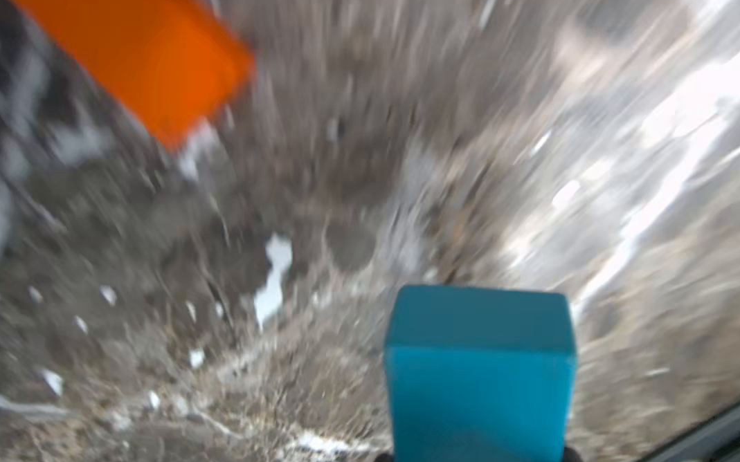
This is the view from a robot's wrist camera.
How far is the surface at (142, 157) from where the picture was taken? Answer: Approx. 151mm.
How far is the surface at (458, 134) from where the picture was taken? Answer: Approx. 129mm.
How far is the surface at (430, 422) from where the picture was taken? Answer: Approx. 76mm.
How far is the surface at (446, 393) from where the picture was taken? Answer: Approx. 72mm.
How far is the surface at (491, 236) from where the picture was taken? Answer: Approx. 139mm.
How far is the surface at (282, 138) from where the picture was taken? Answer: Approx. 140mm.
